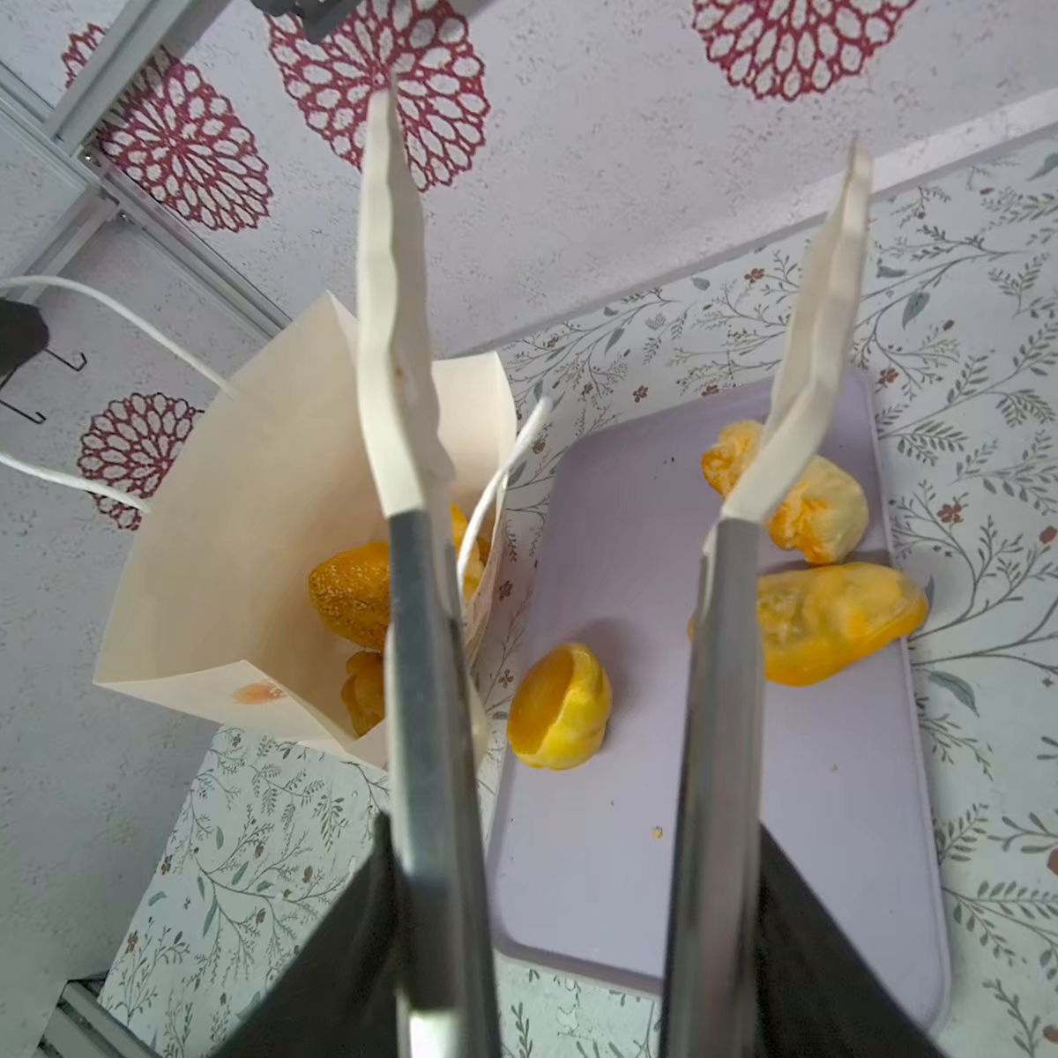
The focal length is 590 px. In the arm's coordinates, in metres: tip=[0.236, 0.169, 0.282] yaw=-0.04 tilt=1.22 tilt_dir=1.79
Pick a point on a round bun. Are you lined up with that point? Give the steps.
Round bun: pixel (561, 707)
Going straight down, the gripper lands at: (573, 852)
Offset right in the picture ≈ -0.146 m
Offset up in the picture ≈ 0.118 m
Picture right, in the arm's axes = (cos(yaw), sin(yaw)) = (cos(-0.04), sin(-0.04)) = (0.999, -0.040)
Picture up, in the arm's axes = (-sin(yaw), cos(yaw)) = (0.040, 0.999)
Move = offset right · picture right + offset up · picture up = -0.146 · (0.999, -0.040) + 0.118 · (0.040, 0.999) = (-0.141, 0.124) m
Target = tip + move = (0.236, 0.169) + (-0.141, 0.124) = (0.095, 0.293) m
Distance to move = √((-0.141)² + 0.124²) = 0.188 m
Lined up (within 0.02 m)? 0.188 ≥ 0.02, so no
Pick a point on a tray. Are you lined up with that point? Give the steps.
Tray: pixel (794, 826)
Going straight down, the gripper lands at: (573, 852)
Offset right in the picture ≈ -0.038 m, ignoring height (the point only appears right of the landing spot because of the viewpoint)
Offset up in the picture ≈ 0.055 m
Picture right, in the arm's axes = (cos(yaw), sin(yaw)) = (cos(-0.04), sin(-0.04)) = (0.999, -0.040)
Picture up, in the arm's axes = (-sin(yaw), cos(yaw)) = (0.040, 0.999)
Move = offset right · picture right + offset up · picture up = -0.038 · (0.999, -0.040) + 0.055 · (0.040, 0.999) = (-0.036, 0.056) m
Target = tip + move = (0.236, 0.169) + (-0.036, 0.056) = (0.200, 0.225) m
Distance to move = √((-0.036)² + 0.056²) = 0.067 m
Lined up (within 0.02 m)? 0.067 ≥ 0.02, so no
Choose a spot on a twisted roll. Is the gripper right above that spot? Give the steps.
Twisted roll: pixel (812, 509)
Going straight down, the gripper lands at: (573, 852)
Offset right in the picture ≈ 0.023 m
Offset up in the picture ≈ 0.193 m
Picture right, in the arm's axes = (cos(yaw), sin(yaw)) = (cos(-0.04), sin(-0.04)) = (0.999, -0.040)
Picture up, in the arm's axes = (-sin(yaw), cos(yaw)) = (0.040, 0.999)
Move = offset right · picture right + offset up · picture up = 0.023 · (0.999, -0.040) + 0.193 · (0.040, 0.999) = (0.031, 0.192) m
Target = tip + move = (0.236, 0.169) + (0.031, 0.192) = (0.267, 0.361) m
Distance to move = √(0.031² + 0.192²) = 0.194 m
Lined up (within 0.02 m)? 0.194 ≥ 0.02, so no
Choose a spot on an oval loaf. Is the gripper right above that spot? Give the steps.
Oval loaf: pixel (838, 623)
Going straight down, the gripper lands at: (573, 852)
Offset right in the picture ≈ 0.018 m
Offset up in the picture ≈ 0.132 m
Picture right, in the arm's axes = (cos(yaw), sin(yaw)) = (cos(-0.04), sin(-0.04)) = (0.999, -0.040)
Picture up, in the arm's axes = (-sin(yaw), cos(yaw)) = (0.040, 0.999)
Move = offset right · picture right + offset up · picture up = 0.018 · (0.999, -0.040) + 0.132 · (0.040, 0.999) = (0.023, 0.131) m
Target = tip + move = (0.236, 0.169) + (0.023, 0.131) = (0.259, 0.300) m
Distance to move = √(0.023² + 0.131²) = 0.133 m
Lined up (within 0.02 m)? 0.133 ≥ 0.02, so no
